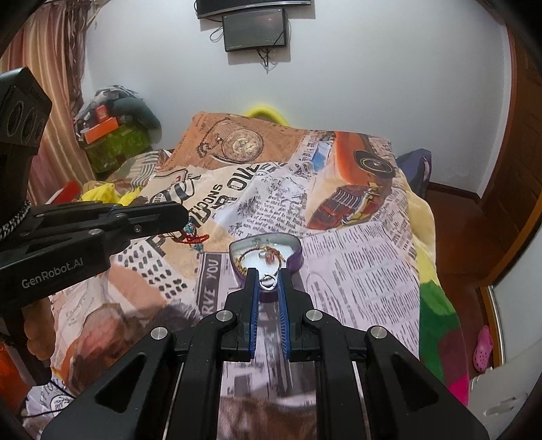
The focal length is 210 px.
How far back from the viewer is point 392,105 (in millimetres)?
1042

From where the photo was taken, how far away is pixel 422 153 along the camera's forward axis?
1.025 m

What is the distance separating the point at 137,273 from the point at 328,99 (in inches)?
55.19

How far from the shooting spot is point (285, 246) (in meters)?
0.294

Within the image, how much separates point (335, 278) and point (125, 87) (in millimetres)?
2085

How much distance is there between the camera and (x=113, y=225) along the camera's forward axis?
3.26 inches

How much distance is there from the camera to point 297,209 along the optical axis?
1.205ft

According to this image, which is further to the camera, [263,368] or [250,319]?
[263,368]

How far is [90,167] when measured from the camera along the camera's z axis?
129.3 centimetres

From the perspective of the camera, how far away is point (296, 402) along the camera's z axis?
0.464ft

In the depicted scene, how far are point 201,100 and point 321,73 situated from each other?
2.854 ft

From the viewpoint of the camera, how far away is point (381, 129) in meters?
1.189

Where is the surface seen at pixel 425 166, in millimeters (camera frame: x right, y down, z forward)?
(1044, -372, 1020)

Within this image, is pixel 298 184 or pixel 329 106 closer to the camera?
pixel 298 184

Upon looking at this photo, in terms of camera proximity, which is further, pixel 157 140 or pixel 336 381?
pixel 157 140

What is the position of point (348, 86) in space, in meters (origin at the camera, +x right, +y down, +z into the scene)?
(0.537, -0.883, 1.056)

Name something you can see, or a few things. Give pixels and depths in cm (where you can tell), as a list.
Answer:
- gold chain (242, 269)
- purple tin (298, 257): 27.8 cm
- printed bedspread (356, 270): 27.0 cm
- small silver ring (268, 281)
- red corded bracelet (193, 238)
